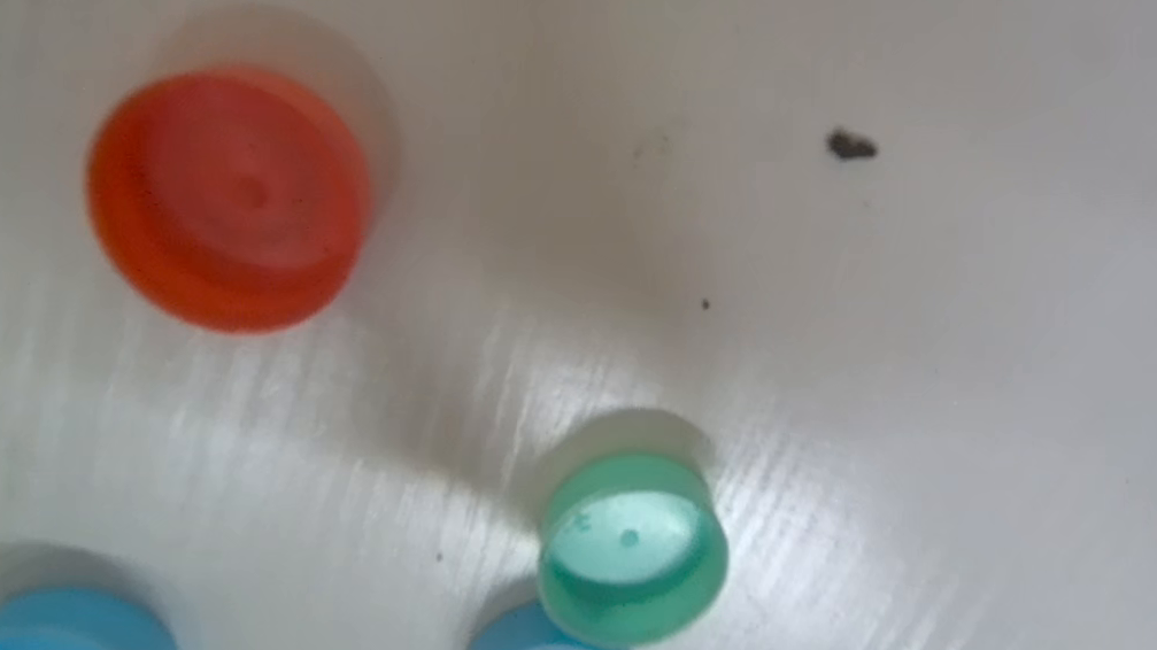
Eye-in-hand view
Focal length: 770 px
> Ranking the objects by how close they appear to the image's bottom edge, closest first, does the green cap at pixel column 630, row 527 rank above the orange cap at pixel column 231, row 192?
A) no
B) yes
B
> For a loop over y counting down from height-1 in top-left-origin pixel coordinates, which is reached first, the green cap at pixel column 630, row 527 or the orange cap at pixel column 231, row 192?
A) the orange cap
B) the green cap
B
